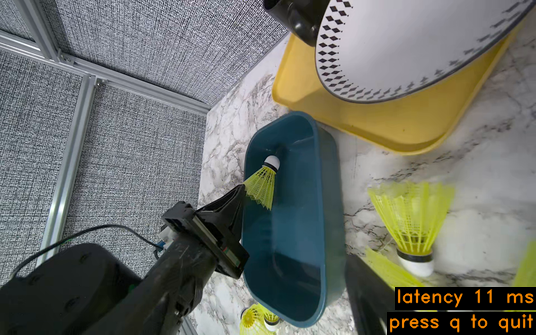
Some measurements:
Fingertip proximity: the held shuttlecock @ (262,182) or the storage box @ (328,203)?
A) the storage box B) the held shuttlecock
A
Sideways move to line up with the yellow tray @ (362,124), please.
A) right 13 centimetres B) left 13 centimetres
A
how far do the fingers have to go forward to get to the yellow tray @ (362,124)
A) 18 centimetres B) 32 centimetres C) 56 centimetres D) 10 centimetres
A
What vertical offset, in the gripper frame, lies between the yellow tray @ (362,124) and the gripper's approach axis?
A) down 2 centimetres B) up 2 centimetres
B
